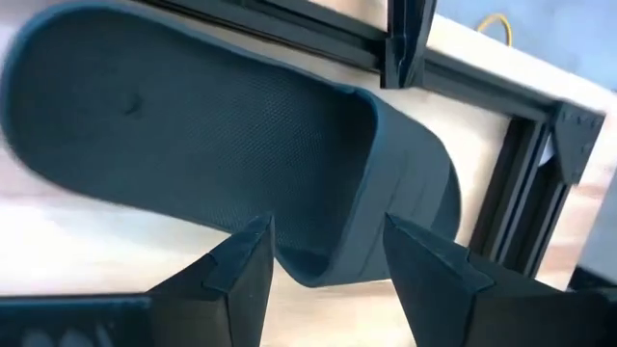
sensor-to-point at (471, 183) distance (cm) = 25.0
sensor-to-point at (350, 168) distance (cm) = 17.4
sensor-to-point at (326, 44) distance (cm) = 16.2
